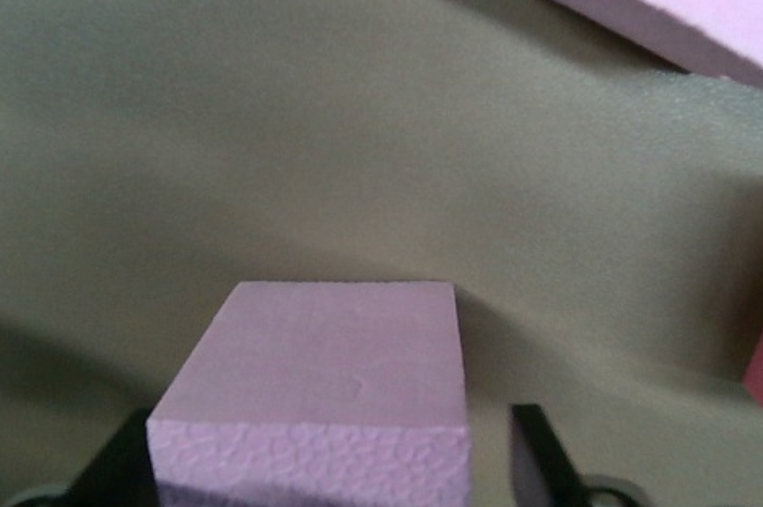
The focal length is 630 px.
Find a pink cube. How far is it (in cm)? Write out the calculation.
Pixel: (309, 442)
Edges: (148, 429), (467, 429)
Apparent size = 467 − 148 = 319 px
Actual size ≈ 5.4 cm
Depth = focal length × actual size ÷ apparent size = 630 × 5.4 ÷ 319 = 10.7 cm
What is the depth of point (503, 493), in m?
0.182
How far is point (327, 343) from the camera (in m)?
0.132
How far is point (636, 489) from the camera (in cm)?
17.9
